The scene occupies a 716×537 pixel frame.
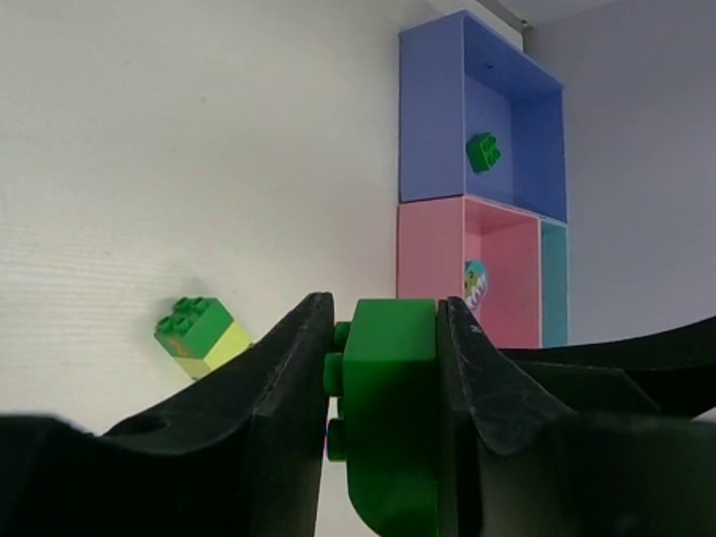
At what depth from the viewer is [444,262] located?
0.521 metres

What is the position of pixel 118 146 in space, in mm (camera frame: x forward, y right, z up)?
(361, -137, 70)

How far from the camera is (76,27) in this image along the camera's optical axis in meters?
0.345

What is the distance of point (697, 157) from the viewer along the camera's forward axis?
2.249 ft

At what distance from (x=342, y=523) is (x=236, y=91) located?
33.4 centimetres

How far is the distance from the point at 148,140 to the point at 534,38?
625 mm

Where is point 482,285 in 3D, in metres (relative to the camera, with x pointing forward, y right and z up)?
(0.594, 0.121, -0.017)

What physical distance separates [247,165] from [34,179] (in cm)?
14.1

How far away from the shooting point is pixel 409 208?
0.550m

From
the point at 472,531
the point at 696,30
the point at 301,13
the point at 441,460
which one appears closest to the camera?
the point at 472,531

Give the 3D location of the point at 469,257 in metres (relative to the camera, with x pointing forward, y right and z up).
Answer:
(0.647, 0.118, 0.012)

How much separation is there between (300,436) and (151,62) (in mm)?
338

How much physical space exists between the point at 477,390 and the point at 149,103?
343mm

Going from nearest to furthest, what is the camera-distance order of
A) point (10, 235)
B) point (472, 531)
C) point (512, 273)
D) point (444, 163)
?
1. point (472, 531)
2. point (10, 235)
3. point (444, 163)
4. point (512, 273)

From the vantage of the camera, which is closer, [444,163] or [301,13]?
[301,13]

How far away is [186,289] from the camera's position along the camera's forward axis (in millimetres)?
393

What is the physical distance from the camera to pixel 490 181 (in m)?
0.686

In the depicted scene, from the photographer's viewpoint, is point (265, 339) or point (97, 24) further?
point (97, 24)

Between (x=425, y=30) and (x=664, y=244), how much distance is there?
15.29 inches

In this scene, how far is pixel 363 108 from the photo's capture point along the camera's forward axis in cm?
52.8

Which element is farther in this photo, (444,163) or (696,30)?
(696,30)

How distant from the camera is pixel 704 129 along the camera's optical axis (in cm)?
68.1

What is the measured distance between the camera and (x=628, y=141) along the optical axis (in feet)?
2.420
